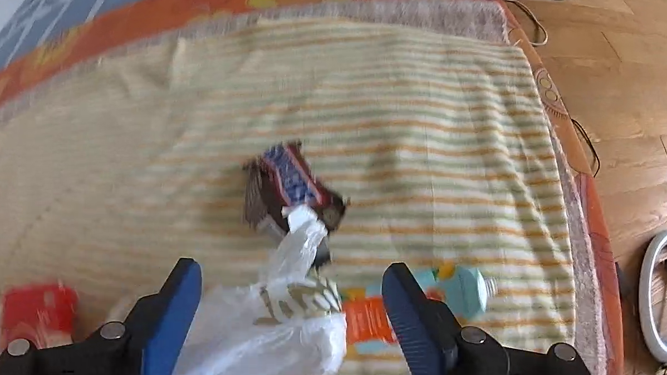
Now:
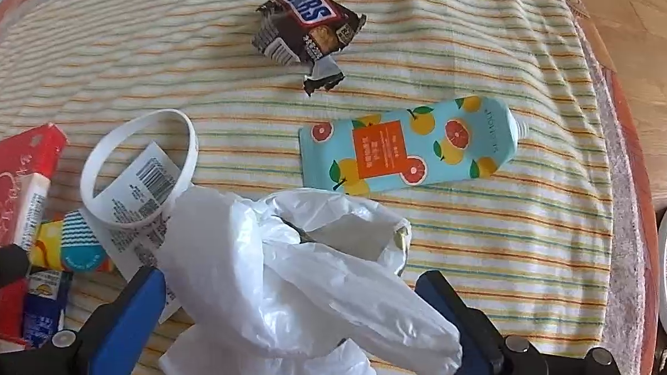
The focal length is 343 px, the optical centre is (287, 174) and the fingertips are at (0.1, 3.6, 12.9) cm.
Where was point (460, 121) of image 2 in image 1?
[436, 289]
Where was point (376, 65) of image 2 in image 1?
[360, 233]
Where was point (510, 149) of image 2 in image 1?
[479, 309]
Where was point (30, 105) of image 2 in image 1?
[31, 238]
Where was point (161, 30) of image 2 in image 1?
[151, 179]
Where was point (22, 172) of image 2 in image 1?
[42, 327]
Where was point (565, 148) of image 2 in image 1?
[533, 285]
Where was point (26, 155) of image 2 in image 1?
[42, 311]
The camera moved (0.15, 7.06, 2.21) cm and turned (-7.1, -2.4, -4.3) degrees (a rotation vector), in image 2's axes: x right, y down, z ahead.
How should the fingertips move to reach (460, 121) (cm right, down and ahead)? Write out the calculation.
Match in image 1: (436, 289)
Lens distortion: too large to triangulate
Depth ≈ 14.2 cm
Right of the camera ≈ 8.0 cm
Down from the camera ≈ -2.5 cm
Offset = (right, down, depth) − fingertips = (8.0, -2.5, 14.2) − (0.1, 3.6, 12.9) = (7.9, -6.1, 1.3) cm
If I closed now, would that point be between the fingertips? no
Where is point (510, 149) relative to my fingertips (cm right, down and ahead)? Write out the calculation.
Match in image 1: (479, 309)
Lens distortion: too large to triangulate
Depth ≈ 13.0 cm
Right of the camera ≈ 10.0 cm
Down from the camera ≈ -1.1 cm
Offset = (right, down, depth) − fingertips = (10.0, -1.1, 13.0) − (0.1, 3.6, 12.9) = (9.9, -4.7, 0.1) cm
If I closed now, would that point be between the fingertips? no
